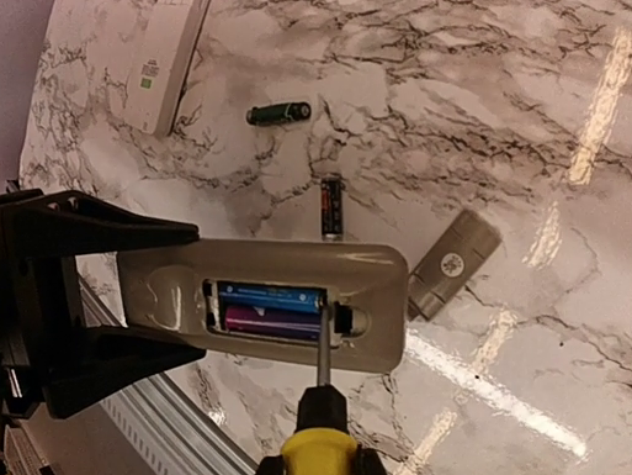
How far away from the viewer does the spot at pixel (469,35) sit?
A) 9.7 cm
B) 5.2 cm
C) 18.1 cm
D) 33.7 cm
C
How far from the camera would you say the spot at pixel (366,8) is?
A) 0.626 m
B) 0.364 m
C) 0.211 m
C
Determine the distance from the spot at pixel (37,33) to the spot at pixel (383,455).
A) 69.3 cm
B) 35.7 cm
A
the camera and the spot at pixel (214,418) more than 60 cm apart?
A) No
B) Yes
A
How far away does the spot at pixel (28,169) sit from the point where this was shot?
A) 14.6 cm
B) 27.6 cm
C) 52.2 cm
C
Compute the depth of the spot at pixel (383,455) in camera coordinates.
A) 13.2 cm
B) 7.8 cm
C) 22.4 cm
C
